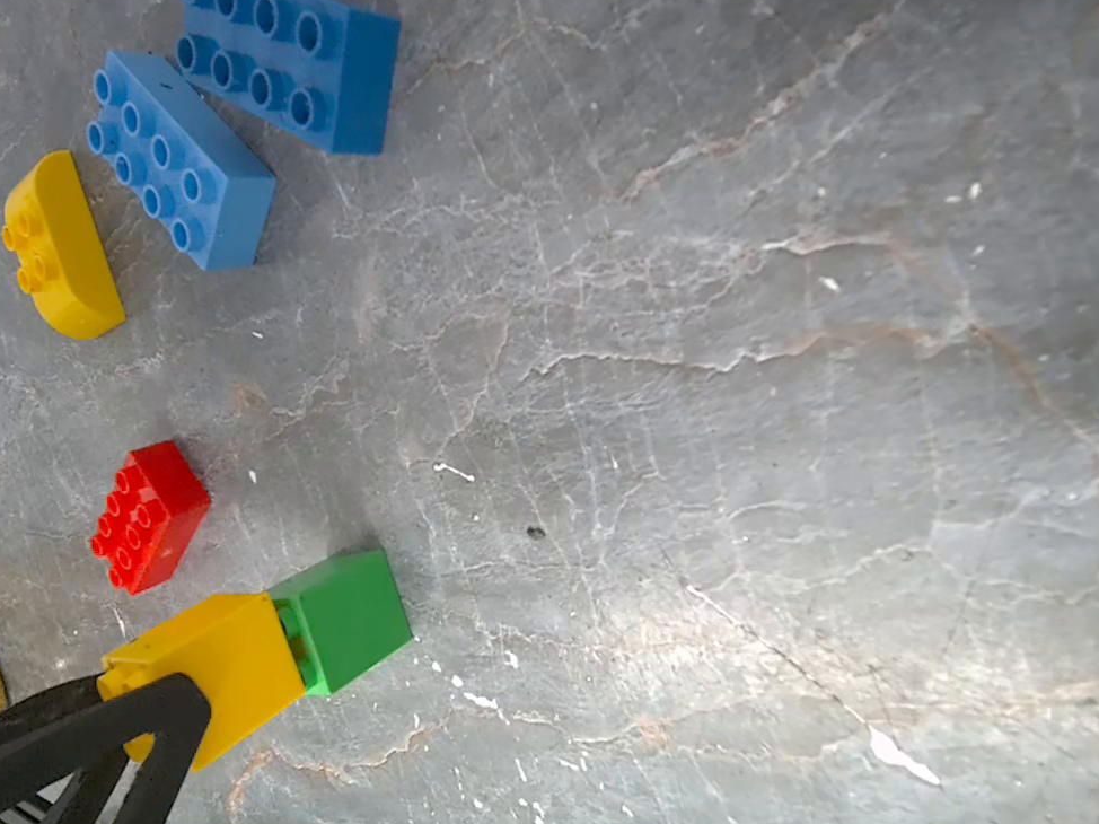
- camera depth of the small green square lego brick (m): 0.24
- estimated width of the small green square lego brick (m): 0.04
